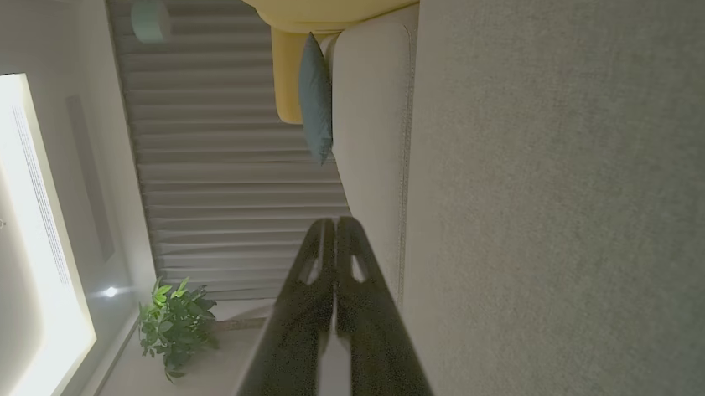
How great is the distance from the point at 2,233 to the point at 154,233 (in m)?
1.534

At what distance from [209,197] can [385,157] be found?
360.2 cm

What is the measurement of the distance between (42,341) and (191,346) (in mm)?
1114

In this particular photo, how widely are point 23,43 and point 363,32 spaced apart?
2.985 m

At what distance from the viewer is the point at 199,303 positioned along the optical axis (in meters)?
3.530

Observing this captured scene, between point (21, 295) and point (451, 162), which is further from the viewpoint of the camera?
point (21, 295)

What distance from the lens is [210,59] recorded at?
3574mm

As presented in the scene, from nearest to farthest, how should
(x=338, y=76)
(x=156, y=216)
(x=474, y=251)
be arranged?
(x=474, y=251)
(x=338, y=76)
(x=156, y=216)

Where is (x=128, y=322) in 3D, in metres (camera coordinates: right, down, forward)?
(-2.263, 1.265, 4.047)

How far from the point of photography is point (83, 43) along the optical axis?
3.366 meters

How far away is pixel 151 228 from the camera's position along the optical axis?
4.049 meters

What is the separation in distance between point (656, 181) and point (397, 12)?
633 millimetres

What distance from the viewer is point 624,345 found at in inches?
6.04

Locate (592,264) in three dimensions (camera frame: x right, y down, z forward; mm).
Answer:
(94, 26, 166)

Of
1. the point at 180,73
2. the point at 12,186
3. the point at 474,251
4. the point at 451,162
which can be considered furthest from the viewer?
the point at 180,73

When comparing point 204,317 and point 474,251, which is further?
point 204,317

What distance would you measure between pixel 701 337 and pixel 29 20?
380.2cm

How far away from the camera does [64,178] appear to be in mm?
3176

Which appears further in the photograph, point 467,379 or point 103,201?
point 103,201

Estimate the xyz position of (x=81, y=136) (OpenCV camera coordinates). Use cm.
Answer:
(-232.1, -53.3, 340.6)

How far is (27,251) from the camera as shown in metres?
2.807

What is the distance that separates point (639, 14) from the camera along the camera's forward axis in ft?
0.457

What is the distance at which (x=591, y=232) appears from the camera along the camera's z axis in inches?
6.53
